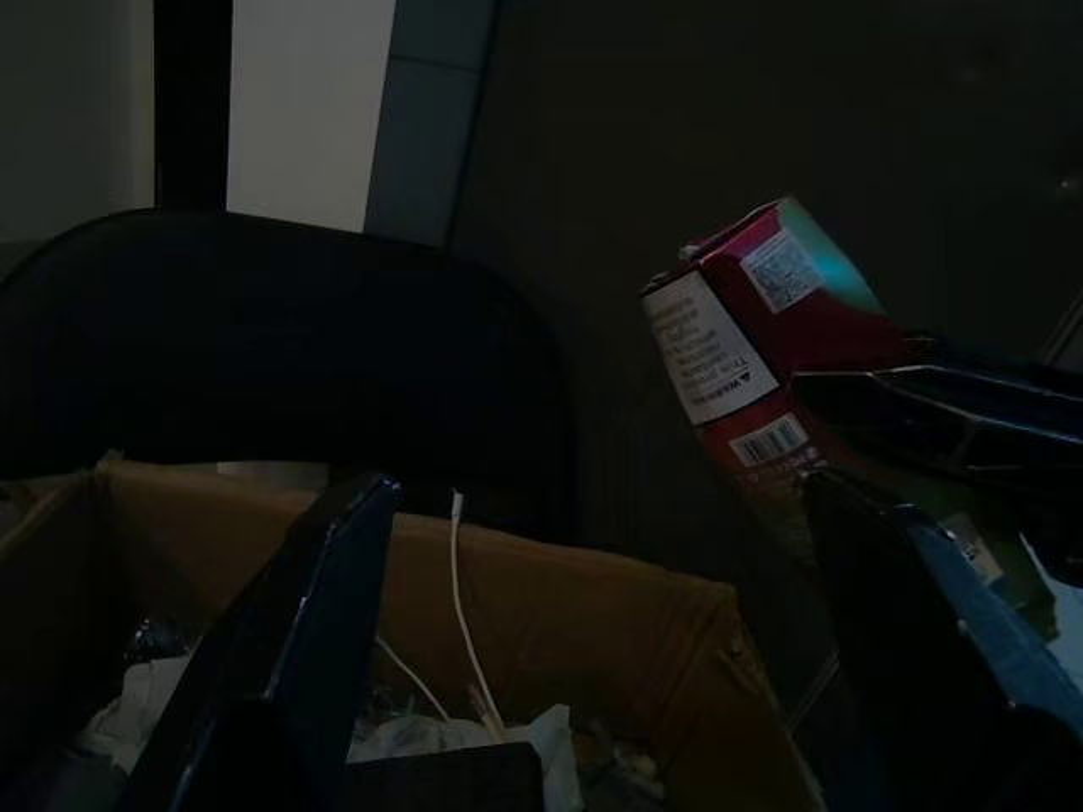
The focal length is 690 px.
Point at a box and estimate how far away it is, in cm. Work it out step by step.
Position in the image: (765, 303)
Opposite edges: (700, 438), (883, 312)
Size in the image = √((883 - 700)² + (438 - 312)²) = 222 px
Real size ≈ 6.3 cm
Distance from the camera = focal length · real size / size in the image = 690 · 6.3 / 222 = 19.6 cm
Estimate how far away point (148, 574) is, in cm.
46.8
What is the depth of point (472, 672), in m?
0.50
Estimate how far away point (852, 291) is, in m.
0.19
